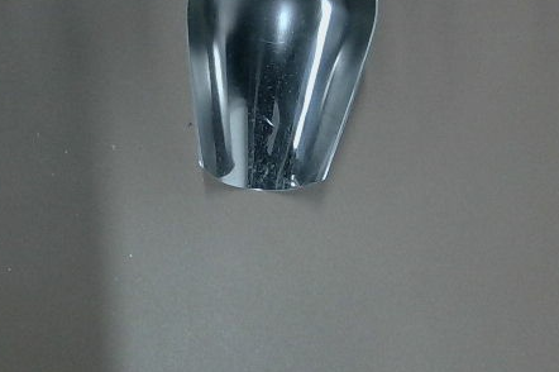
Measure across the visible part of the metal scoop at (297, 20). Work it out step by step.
Physical span ≈ 9.6 cm
Edge pixels: (187, 20), (376, 20)
Span in pixels = 376 − 187 = 189 px
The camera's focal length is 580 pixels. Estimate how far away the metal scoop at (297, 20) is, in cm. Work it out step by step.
Distance = focal length × physical span / span in pixels = 580 × 9.6 / 189 = 29.5 cm
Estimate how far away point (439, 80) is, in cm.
33.7
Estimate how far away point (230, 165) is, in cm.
32.2
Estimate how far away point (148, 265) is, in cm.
33.9
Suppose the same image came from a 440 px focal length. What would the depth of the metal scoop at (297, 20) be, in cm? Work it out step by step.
Distance = focal length × physical span / span in pixels = 440 × 9.6 / 189 = 22.3 cm
